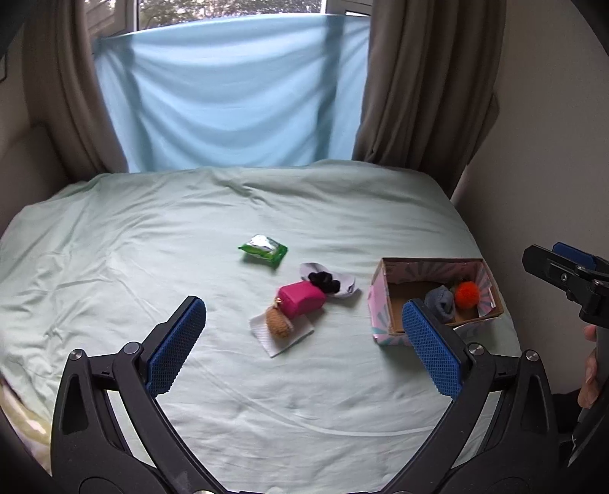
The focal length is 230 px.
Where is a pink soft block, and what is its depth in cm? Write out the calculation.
Pixel: (301, 297)
Edge pixels: (295, 283), (306, 313)
Size in the image = sqrt((306 - 295)**2 + (313 - 283)**2) = 32 px
Real size ~ 6.7 cm
Depth = focal length * real size / size in the image = 230 * 6.7 / 32 = 48.2 cm
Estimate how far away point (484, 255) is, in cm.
76.6
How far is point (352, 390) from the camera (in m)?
0.386
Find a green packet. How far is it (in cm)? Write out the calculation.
Pixel: (263, 247)
Edge pixels: (249, 240), (283, 257)
Size in the image = sqrt((283 - 249)**2 + (257 - 240)**2) = 38 px
Real size ~ 9.5 cm
Depth = focal length * real size / size in the image = 230 * 9.5 / 38 = 57.5 cm
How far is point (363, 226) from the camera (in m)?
0.686
